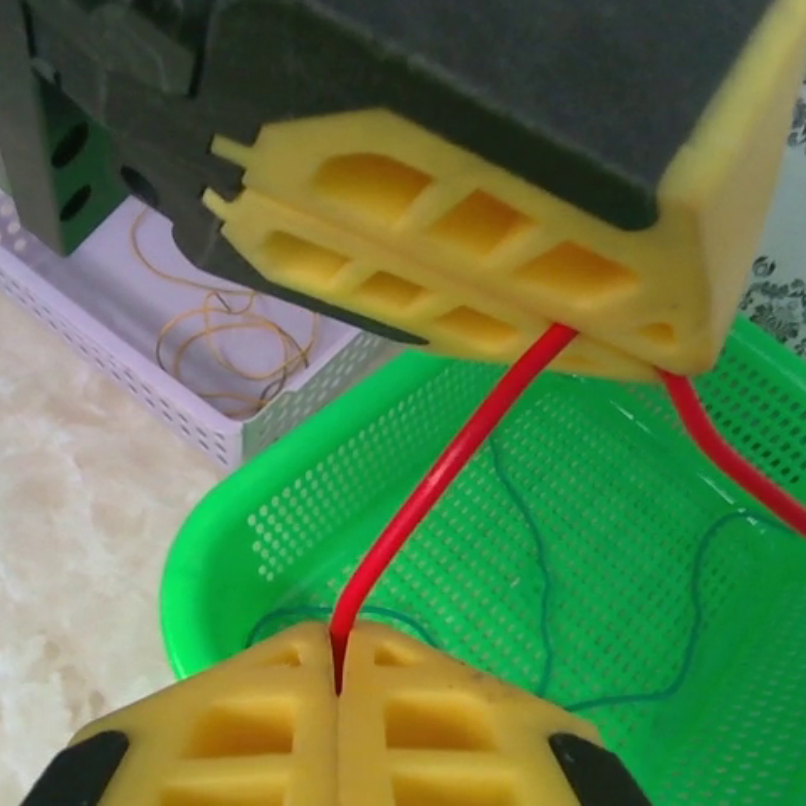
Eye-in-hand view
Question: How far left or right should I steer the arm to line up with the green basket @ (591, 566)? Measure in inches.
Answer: 6.1 in right

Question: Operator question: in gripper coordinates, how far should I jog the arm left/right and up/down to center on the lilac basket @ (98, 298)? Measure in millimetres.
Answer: 168 mm left / 60 mm down

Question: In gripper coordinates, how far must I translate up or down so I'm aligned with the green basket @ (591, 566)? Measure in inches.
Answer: 7.4 in down

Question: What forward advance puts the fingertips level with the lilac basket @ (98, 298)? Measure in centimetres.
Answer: About 38.8 cm

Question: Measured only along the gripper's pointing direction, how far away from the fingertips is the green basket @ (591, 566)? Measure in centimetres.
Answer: About 24.9 cm

